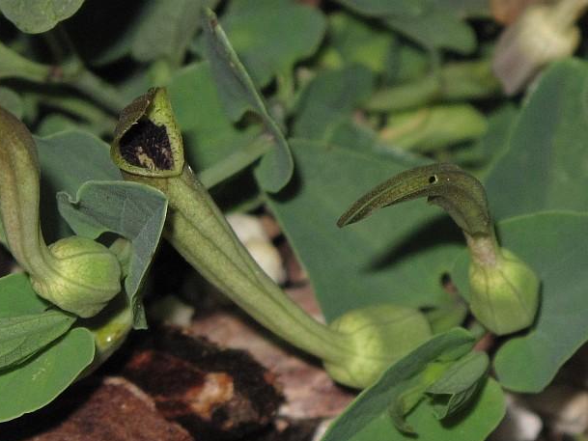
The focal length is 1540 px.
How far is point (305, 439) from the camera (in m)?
0.162
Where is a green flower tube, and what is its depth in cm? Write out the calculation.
Location: (233, 260)
Edge pixels: (117, 126), (372, 381)
Apparent size = sqrt((372 - 117)^2 + (381 - 126)^2) = 361 px
True size ≈ 3.3 cm
Depth = focal length * true size / apparent size = 1540 * 3.3 / 361 = 14.1 cm
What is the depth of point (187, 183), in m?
0.137
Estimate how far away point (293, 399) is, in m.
0.162
